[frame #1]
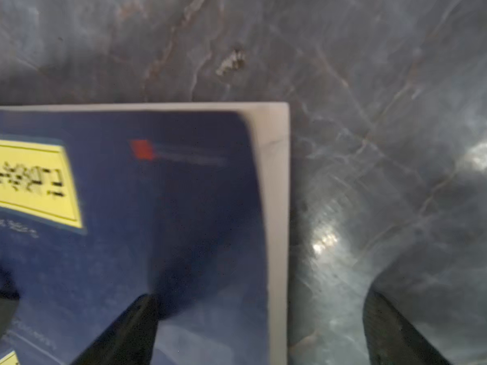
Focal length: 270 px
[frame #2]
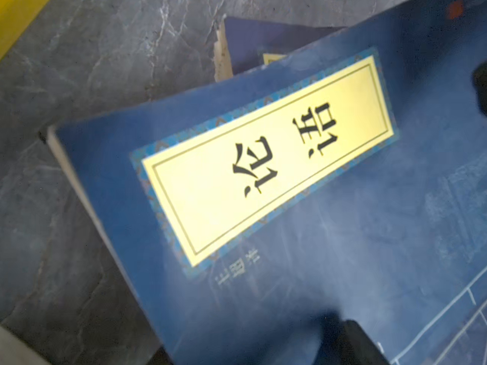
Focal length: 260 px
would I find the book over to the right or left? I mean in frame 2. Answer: right
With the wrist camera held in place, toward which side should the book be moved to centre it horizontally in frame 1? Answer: right
